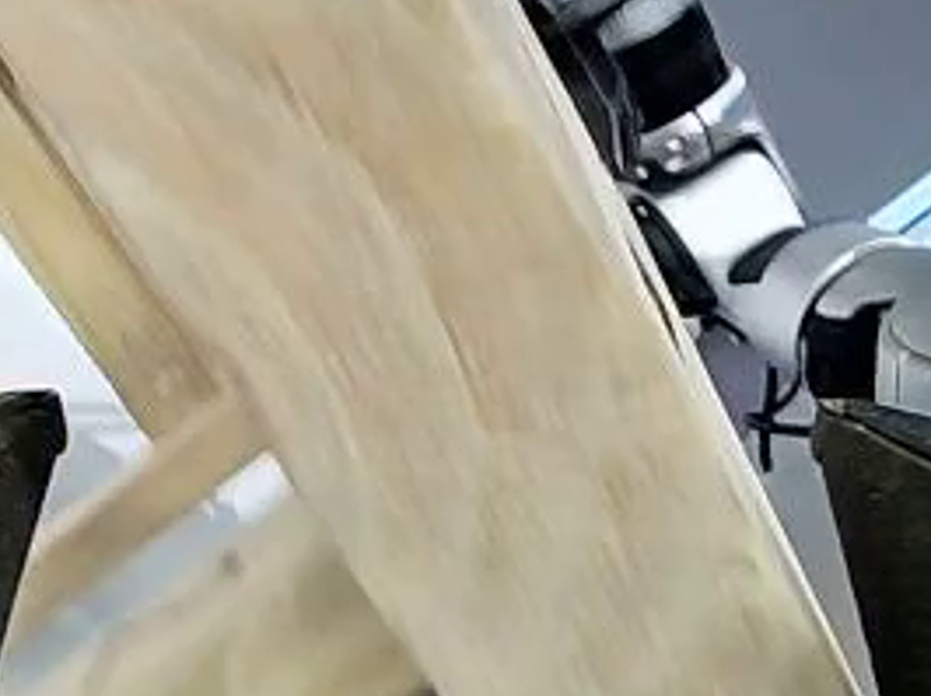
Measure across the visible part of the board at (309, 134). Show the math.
True size ≈ 3.4 cm
Endpoints: (134, 249), (512, 2)
Size in the image = sqrt((512 - 134)^2 + (249 - 2)^2) = 452 px
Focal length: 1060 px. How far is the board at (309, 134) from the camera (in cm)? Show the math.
Depth = focal length * true size / size in the image = 1060 * 3.4 / 452 = 8.0 cm
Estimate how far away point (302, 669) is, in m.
0.115
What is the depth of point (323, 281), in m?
0.081
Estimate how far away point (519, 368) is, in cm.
8.2
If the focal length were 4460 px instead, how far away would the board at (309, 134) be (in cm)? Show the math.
Depth = focal length * true size / size in the image = 4460 * 3.4 / 452 = 33.5 cm
